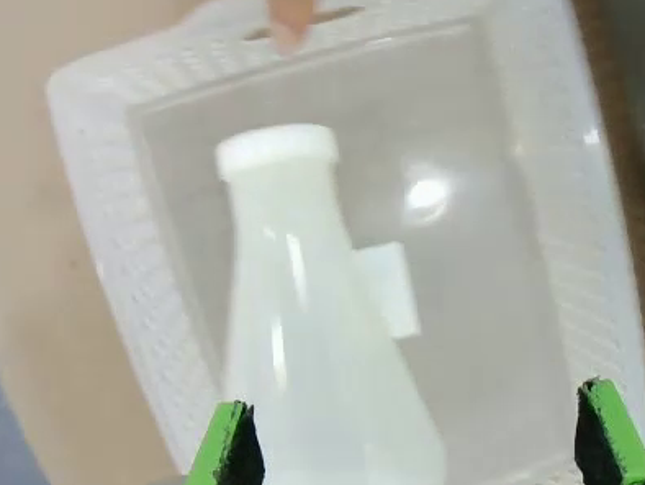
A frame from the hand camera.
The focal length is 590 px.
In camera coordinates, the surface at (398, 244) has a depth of 304mm.
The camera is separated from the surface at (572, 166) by 247mm.
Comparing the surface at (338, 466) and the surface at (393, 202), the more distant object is the surface at (393, 202).
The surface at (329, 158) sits 253mm from the camera.
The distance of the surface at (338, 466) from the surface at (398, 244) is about 120mm.
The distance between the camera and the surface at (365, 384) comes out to 240mm.
